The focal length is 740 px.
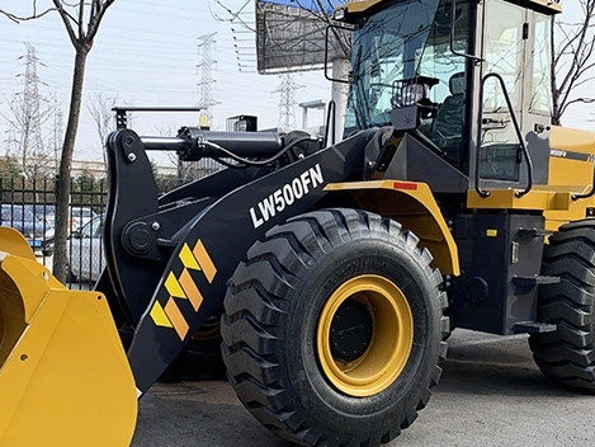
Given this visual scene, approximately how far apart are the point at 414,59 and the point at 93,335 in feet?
11.1

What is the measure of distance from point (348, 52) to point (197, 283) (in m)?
4.68

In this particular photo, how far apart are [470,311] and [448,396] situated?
28.2 inches

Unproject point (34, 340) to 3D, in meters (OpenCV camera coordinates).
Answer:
(-1.13, 0.51, 3.10)

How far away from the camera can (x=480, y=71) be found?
212 inches

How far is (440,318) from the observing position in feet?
14.7

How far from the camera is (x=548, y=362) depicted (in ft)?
18.6

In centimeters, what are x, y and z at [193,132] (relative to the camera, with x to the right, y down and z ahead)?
(-67, -58, 474)

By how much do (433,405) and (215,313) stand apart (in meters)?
2.02

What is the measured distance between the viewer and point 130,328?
4.39 m

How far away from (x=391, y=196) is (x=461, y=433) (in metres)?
1.61

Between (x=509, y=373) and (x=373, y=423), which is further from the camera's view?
(x=509, y=373)

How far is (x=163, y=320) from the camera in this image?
3.87 metres

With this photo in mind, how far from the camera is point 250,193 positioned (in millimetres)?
4306

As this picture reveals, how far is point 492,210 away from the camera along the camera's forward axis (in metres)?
5.46

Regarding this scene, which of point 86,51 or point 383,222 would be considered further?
point 86,51

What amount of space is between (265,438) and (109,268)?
4.62 feet

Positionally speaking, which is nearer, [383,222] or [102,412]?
[102,412]

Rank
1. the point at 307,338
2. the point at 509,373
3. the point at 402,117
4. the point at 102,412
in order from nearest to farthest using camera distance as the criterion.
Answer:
the point at 102,412 → the point at 307,338 → the point at 402,117 → the point at 509,373

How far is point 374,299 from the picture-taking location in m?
4.36

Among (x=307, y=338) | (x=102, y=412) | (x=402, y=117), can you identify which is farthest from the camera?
(x=402, y=117)

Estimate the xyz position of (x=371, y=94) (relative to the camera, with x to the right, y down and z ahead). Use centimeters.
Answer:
(58, -101, 588)

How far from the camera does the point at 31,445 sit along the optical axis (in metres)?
3.05
